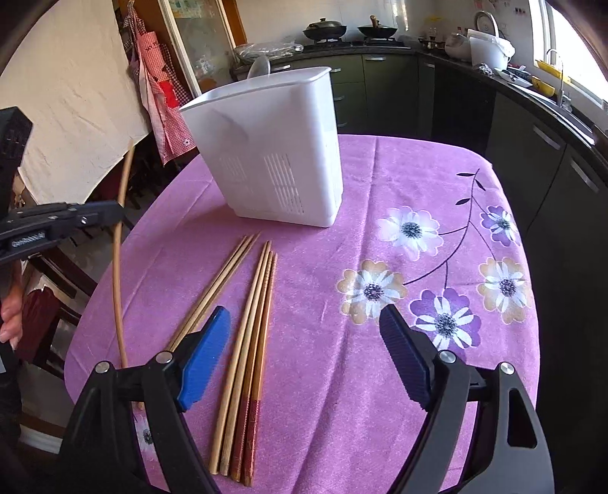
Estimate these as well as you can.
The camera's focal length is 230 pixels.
Q: Depth reading at pixel x=342, y=337?
1) 7 in
2) 5 in
3) 11 in
4) 17 in
A: 1
Q: How far does pixel x=342, y=337 sit from pixel x=217, y=338?
1) 8 in
2) 13 in
3) 23 in
4) 4 in
A: 4
Q: How far back from the lens is pixel x=420, y=82?
1) 45 in
2) 115 in
3) 72 in
4) 28 in
A: 1
Q: How far into the scene is pixel x=439, y=190, counting from the camera?
1) 10 in
2) 5 in
A: 1
